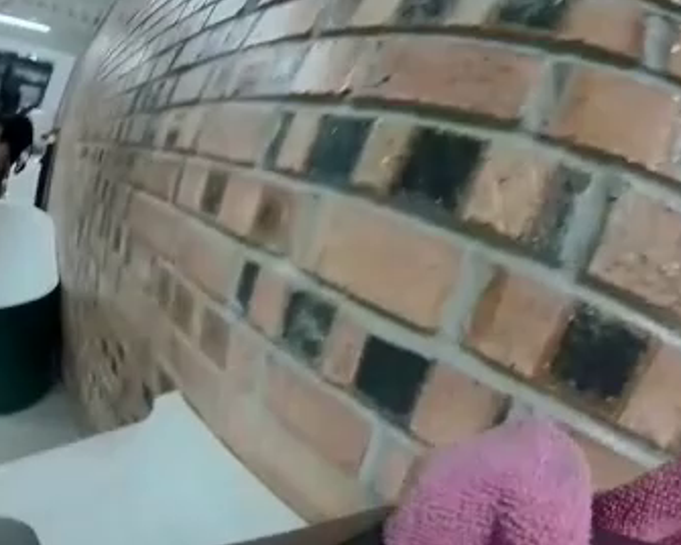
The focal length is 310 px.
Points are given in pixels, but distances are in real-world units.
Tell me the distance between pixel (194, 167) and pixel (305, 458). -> 0.314 metres.
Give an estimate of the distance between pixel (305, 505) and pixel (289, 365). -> 0.121 metres.
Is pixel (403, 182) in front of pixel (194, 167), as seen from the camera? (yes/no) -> Yes.
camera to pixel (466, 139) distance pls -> 0.156 metres.
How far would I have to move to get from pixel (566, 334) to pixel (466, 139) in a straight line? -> 0.115 metres.
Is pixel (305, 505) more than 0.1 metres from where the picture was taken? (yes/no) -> Yes.
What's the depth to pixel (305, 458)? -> 0.215 metres.
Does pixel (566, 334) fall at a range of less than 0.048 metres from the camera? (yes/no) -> No.
